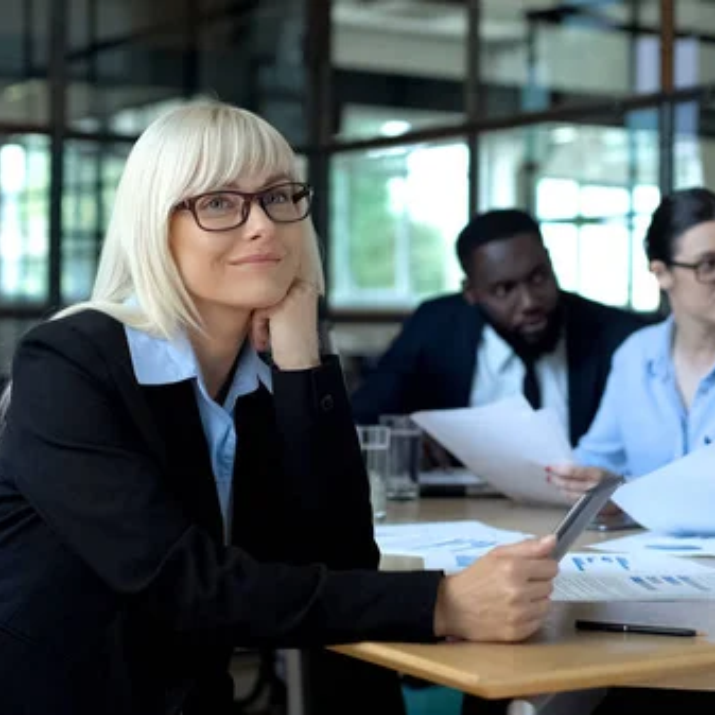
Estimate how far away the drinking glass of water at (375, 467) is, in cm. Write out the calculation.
Opposite edges: (367, 425), (383, 519)
Physical size ≈ 17.8 cm
Size in pixels = √((383 − 367)² + (519 − 425)²) = 95 px
Focal length ≈ 1550 px
Depth = focal length × physical size ÷ size in pixels = 1550 × 17.8 ÷ 95 = 290.4 cm
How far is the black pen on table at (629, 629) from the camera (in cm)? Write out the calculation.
Opposite edges: (574, 625), (697, 633)
Physical size ≈ 13.0 cm
Size in pixels = √((697 − 574)² + (633 − 625)²) = 123 px
Depth = focal length × physical size ÷ size in pixels = 1550 × 13.0 ÷ 123 = 163.8 cm
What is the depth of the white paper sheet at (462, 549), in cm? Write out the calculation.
Opposite edges: (374, 535), (532, 535)
Physical size ≈ 24.5 cm
Size in pixels = 532 − 374 = 158 px
Depth = focal length × physical size ÷ size in pixels = 1550 × 24.5 ÷ 158 = 240.3 cm
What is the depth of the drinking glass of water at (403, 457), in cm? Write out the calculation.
Opposite edges: (399, 415), (408, 500)
Physical size ≈ 16.4 cm
Size in pixels = √((408 − 399)² + (500 − 415)²) = 85 px
Depth = focal length × physical size ÷ size in pixels = 1550 × 16.4 ÷ 85 = 299.1 cm
